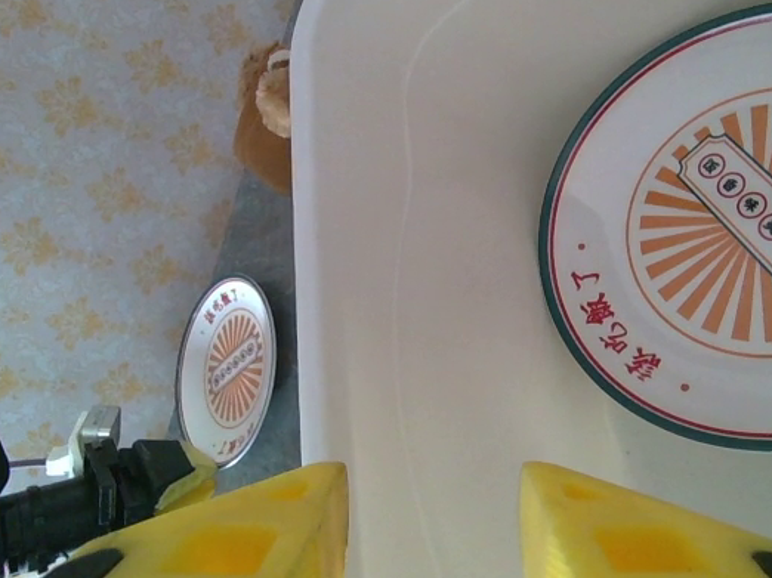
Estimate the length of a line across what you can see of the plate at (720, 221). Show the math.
Physical size: about 17.5 cm
Opposite edges: (720, 18), (720, 444)
Apparent size = 444 - 18 = 426 px
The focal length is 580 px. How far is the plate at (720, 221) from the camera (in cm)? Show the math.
Distance from the camera = focal length * physical size / apparent size = 580 * 17.5 / 426 = 23.8 cm
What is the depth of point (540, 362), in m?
0.267
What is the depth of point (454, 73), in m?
0.259
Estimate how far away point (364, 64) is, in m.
0.233
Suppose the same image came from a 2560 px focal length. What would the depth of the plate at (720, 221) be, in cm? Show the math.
Distance from the camera = focal length * physical size / apparent size = 2560 * 17.5 / 426 = 105.2 cm
